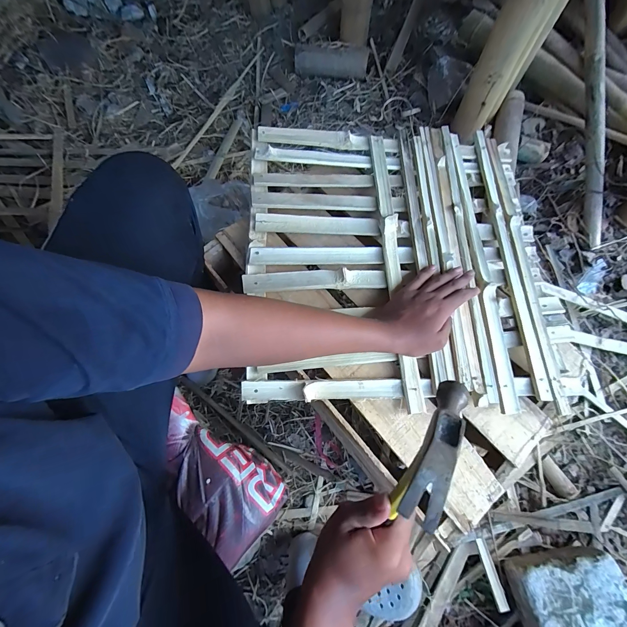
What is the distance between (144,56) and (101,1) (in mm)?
273

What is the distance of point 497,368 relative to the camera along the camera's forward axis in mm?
443

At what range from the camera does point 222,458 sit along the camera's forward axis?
0.51 m

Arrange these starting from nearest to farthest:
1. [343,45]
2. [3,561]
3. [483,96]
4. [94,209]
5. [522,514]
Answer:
[3,561], [94,209], [522,514], [483,96], [343,45]

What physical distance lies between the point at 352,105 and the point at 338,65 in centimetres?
16.1

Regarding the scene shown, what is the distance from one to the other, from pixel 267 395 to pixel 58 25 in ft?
5.07

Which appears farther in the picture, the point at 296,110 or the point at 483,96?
the point at 296,110

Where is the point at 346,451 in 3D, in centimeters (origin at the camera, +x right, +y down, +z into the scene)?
(8.3, 34.2, 73.6)

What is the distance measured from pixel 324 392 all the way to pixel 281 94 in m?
1.10

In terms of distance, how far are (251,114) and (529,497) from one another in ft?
4.54

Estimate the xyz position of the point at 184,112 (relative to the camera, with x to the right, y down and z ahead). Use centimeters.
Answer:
(-44.4, -69.5, 102.5)

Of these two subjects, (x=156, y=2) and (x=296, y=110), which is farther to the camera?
(x=156, y=2)

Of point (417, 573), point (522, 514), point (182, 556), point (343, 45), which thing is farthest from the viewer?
point (343, 45)

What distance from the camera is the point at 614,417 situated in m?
0.74

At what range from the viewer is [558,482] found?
27.39 inches

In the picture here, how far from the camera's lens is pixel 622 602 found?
55.7 cm

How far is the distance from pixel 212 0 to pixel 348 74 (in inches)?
26.19

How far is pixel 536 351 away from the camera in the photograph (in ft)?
1.47

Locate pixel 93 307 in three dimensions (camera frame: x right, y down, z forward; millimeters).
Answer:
(-156, -5, 211)

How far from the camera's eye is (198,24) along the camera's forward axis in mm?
1170

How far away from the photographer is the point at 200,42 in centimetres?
115.6

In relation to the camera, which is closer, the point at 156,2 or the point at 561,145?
the point at 561,145

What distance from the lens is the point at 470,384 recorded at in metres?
0.43
